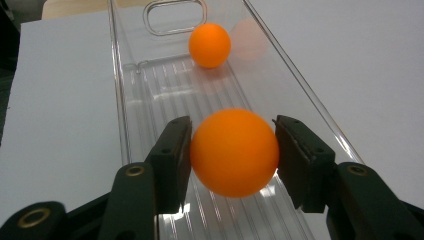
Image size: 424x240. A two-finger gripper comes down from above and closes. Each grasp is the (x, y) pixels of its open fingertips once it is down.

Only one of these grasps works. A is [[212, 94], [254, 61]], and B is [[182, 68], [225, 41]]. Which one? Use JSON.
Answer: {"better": "B", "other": "misses"}

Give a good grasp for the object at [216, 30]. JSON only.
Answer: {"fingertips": [[182, 55], [234, 55]]}

